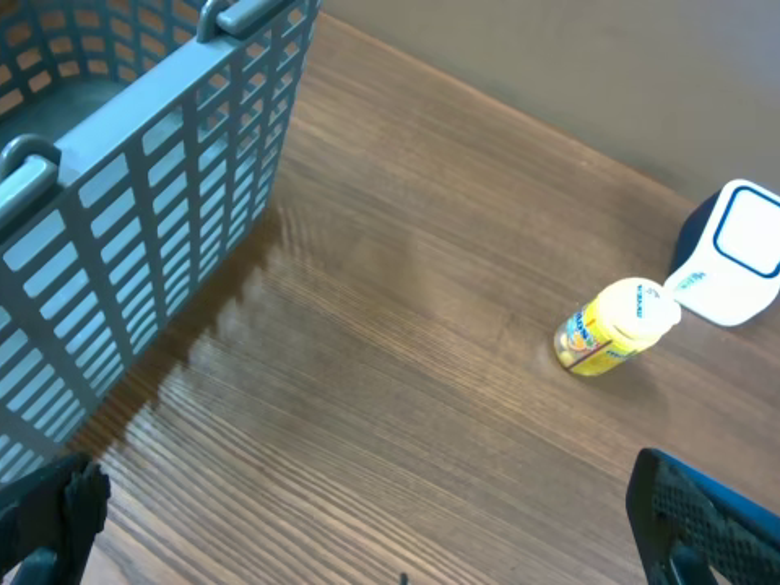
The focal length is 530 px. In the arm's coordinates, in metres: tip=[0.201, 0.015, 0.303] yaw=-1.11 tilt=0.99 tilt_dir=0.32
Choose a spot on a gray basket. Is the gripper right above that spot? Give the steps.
Gray basket: at (34, 251)
Where the gripper would land: (270, 562)
Gap right in the image: about -0.110 m
Gap up in the image: about 0.095 m
Image right, in the arm's axes = (cos(yaw), sin(yaw)) = (cos(-1.11), sin(-1.11)) = (0.445, -0.896)
Image up, in the arm's axes = (-sin(yaw), cos(yaw)) = (0.896, 0.445)
Move = gap right * image right + gap up * image up = -0.110 * (0.445, -0.896) + 0.095 * (0.896, 0.445) = (0.036, 0.141) m
New position = tip + move = (0.201, 0.015) + (0.036, 0.141) = (0.237, 0.156) m
Length of the move = sqrt(0.036^2 + 0.141^2) = 0.146 m
Lined up (within 0.02 m)? 0.146 >= 0.02, so no
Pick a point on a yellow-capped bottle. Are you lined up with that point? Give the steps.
Yellow-capped bottle: at (631, 316)
Where the gripper would land: (270, 562)
Gap right in the image: about 0.257 m
Gap up in the image: about 0.172 m
Image right, in the arm's axes = (cos(yaw), sin(yaw)) = (cos(-1.11), sin(-1.11)) = (0.445, -0.896)
Image up, in the arm's axes = (-sin(yaw), cos(yaw)) = (0.896, 0.445)
Move = gap right * image right + gap up * image up = 0.257 * (0.445, -0.896) + 0.172 * (0.896, 0.445) = (0.268, -0.154) m
New position = tip + move = (0.201, 0.015) + (0.268, -0.154) = (0.469, -0.139) m
Length of the move = sqrt(0.268^2 + (-0.154)^2) = 0.309 m
Lined up (within 0.02 m)? 0.309 >= 0.02, so no
